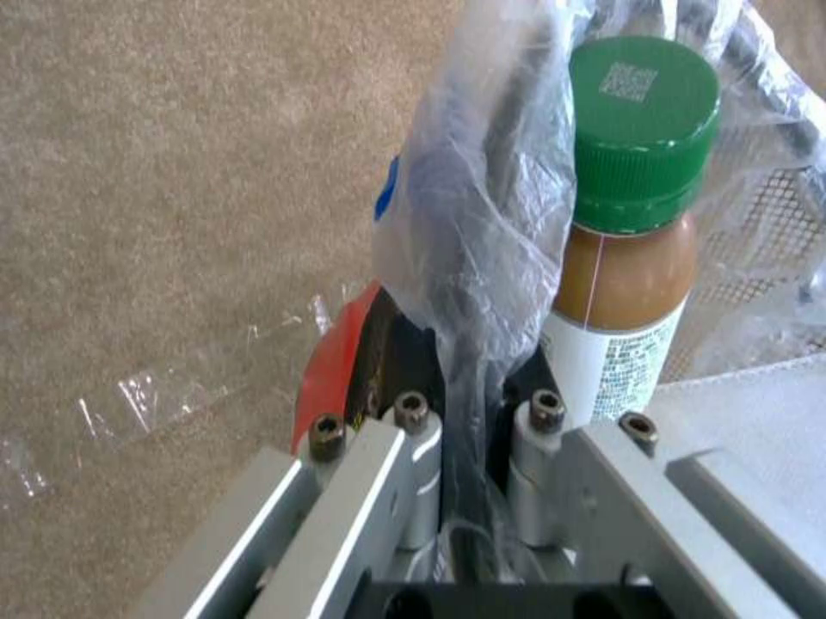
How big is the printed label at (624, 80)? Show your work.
Real size ≈ 1.5 cm
Edges: (605, 76), (649, 86)
Apparent size = √((649 − 605)² + (86 − 76)²) = 45 px
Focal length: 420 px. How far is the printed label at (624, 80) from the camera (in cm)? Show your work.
Distance = focal length × real size ÷ apparent size = 420 × 1.5 ÷ 45 = 14.0 cm
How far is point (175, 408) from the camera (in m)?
0.399
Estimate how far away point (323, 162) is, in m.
0.483
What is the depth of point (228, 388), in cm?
41.9
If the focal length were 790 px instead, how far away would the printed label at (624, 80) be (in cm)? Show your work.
Distance = focal length × real size ÷ apparent size = 790 × 1.5 ÷ 45 = 26.3 cm
